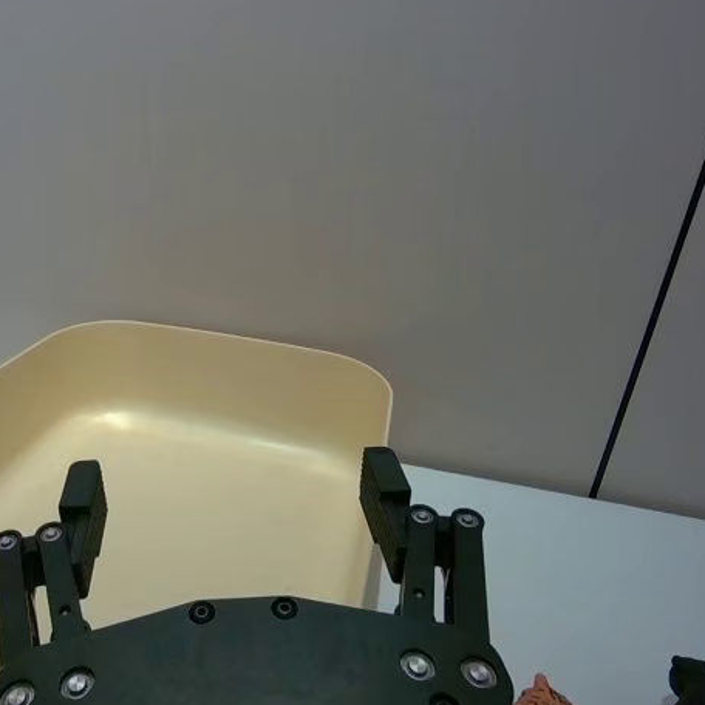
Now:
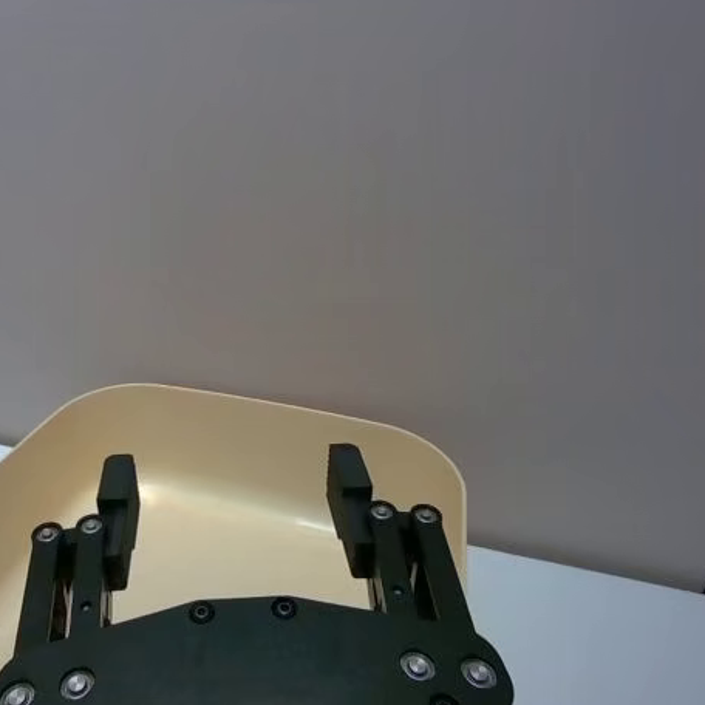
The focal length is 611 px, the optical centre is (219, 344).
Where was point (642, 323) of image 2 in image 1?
[532, 256]
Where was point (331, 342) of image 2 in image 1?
[288, 279]
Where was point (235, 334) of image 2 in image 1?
[208, 273]
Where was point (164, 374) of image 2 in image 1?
[144, 313]
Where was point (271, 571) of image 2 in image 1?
[232, 478]
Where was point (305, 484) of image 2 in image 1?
[263, 408]
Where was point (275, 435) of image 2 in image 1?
[239, 362]
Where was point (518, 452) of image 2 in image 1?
[441, 374]
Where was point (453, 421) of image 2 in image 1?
[388, 347]
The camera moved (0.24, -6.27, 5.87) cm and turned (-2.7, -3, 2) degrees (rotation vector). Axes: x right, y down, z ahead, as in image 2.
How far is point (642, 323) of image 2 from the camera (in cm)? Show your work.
Same point in image 1: (532, 256)
Lens distortion: small
Without the rotation = (532, 256) rotated by (2.7, 3, -2) degrees = (573, 211)
Parallax in y = 211 − 323 = -112 px
Pixels from centre = 211 − 344 = -133 px
Depth = (focal length × move down − pixels from centre × move ahead) / parallax = (611 × (-6.27) − (-133) × 5.87) / (-112) = (-3830.97 − (-780.71)) / (-112) = -3050.26 / (-112) = 27.2 cm
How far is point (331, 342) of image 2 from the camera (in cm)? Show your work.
Same point in image 1: (288, 279)
Lens distortion: small
Without the rotation = (288, 279) rotated by (2.7, 3, -2) degrees = (318, 246)
Parallax in y = 246 − 342 = -96 px
Pixels from centre = 246 − 344 = -98 px
Depth = (focal length × move down − pixels from centre × move ahead) / parallax = (611 × (-6.27) − (-98) × 5.87) / (-96) = (-3830.97 − (-575.26)) / (-96) = -3255.71 / (-96) = 33.9 cm
